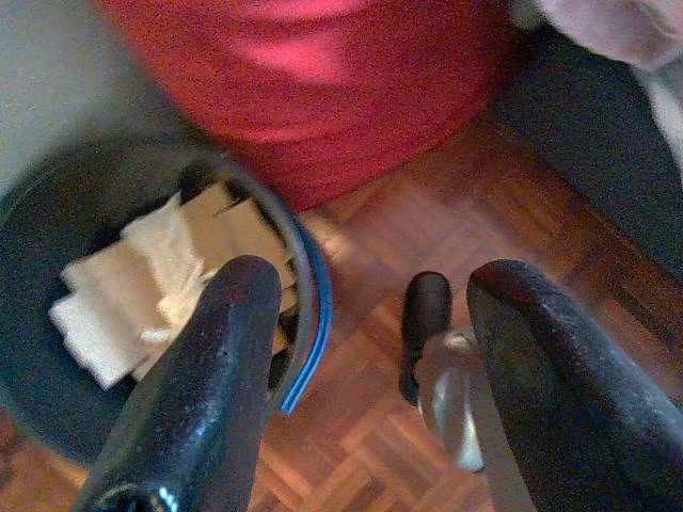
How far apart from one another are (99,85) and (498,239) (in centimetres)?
54.0

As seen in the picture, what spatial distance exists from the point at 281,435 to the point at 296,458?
0.040 meters

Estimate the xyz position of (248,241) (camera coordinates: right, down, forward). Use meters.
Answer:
(-0.098, -0.014, 0.450)

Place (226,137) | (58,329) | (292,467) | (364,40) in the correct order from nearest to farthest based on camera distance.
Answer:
(364,40) → (226,137) → (58,329) → (292,467)

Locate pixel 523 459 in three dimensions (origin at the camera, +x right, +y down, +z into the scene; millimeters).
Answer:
(33, 37, 77)

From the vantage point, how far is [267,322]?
8.6 centimetres

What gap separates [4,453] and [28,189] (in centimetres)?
52.0

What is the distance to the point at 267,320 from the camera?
0.282 ft

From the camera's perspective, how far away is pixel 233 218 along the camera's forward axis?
0.445m

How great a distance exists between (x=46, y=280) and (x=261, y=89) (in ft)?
0.971

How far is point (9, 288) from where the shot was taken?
38.4cm

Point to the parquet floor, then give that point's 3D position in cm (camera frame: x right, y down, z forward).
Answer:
(427, 213), at (13.0, -6.2, 64.2)

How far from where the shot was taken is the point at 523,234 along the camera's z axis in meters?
0.646

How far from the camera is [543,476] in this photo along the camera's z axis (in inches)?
2.74

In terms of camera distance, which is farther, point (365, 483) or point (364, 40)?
point (365, 483)

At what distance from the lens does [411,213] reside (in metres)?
0.642

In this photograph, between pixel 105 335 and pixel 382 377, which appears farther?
pixel 382 377

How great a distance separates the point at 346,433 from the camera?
2.055 ft
